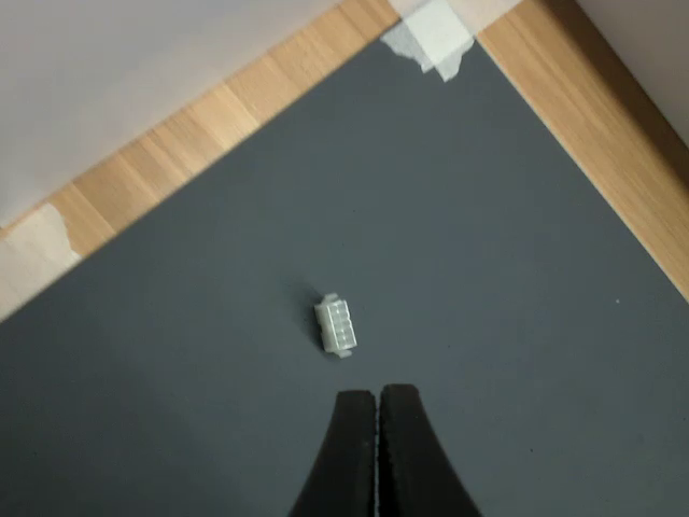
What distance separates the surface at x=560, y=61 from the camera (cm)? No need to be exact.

38 cm

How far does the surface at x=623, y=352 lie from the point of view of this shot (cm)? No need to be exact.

36 cm

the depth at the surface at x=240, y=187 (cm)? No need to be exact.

32 cm

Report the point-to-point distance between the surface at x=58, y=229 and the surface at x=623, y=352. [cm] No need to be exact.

30 cm

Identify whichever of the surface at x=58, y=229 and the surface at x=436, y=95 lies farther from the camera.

The surface at x=436, y=95

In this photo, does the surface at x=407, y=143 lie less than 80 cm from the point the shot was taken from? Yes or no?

Yes

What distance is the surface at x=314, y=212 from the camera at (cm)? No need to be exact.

33 cm

